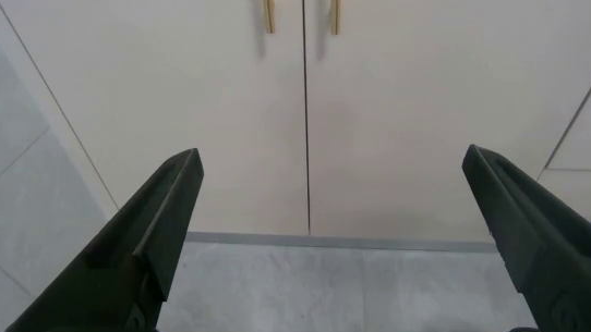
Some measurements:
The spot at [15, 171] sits 52.9 cm from the camera.
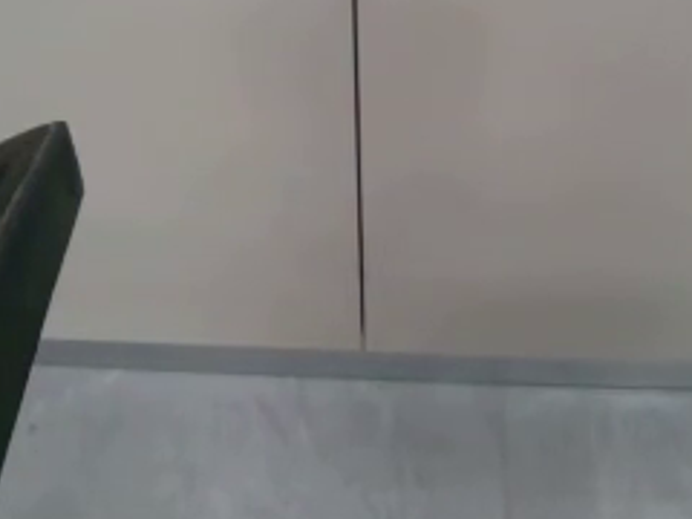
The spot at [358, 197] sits 62.5 cm from the camera.
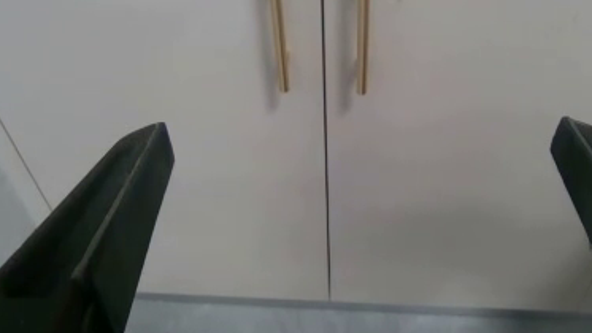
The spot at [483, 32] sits 48.6 cm from the camera.
